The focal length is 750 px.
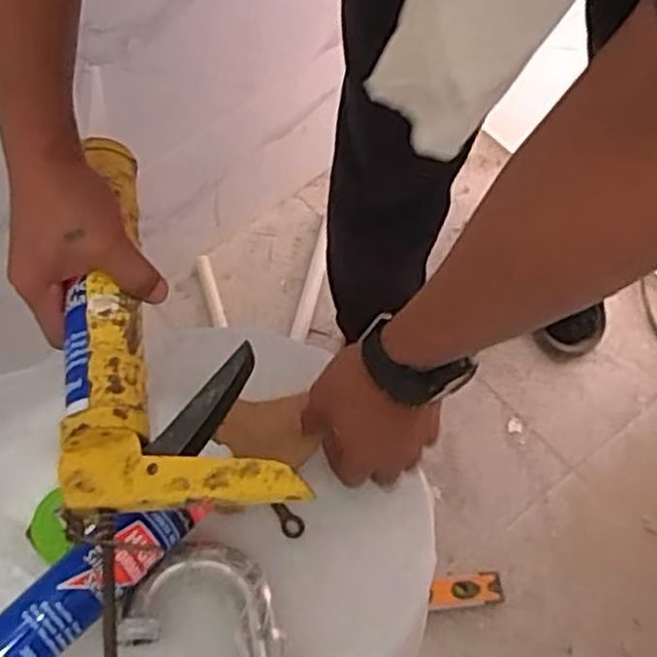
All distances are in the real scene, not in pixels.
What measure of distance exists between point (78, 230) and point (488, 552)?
28.73 inches

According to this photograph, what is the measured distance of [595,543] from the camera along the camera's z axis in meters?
1.00

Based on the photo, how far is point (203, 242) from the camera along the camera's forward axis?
1128mm

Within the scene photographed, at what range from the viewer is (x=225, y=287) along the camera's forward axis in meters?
1.12

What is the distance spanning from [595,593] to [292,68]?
0.76 meters

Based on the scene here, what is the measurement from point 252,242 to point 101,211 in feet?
2.34

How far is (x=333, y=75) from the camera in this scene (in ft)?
3.44

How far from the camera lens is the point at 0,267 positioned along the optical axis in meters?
0.85

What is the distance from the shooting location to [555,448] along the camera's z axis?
1052 millimetres

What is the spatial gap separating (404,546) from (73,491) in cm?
27.1

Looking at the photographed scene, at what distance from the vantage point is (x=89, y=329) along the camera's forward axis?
1.475 ft

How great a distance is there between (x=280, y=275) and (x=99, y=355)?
71.2 centimetres

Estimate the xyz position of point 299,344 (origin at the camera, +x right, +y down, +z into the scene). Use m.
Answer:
(-0.046, 0.026, 1.086)

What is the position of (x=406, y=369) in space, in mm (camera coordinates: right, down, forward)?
(47, 28, 487)

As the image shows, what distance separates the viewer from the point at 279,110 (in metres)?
1.04

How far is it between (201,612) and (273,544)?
7.7 cm

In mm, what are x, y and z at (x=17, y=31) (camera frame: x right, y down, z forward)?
(-171, -161, 409)

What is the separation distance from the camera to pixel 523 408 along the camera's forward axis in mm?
1077
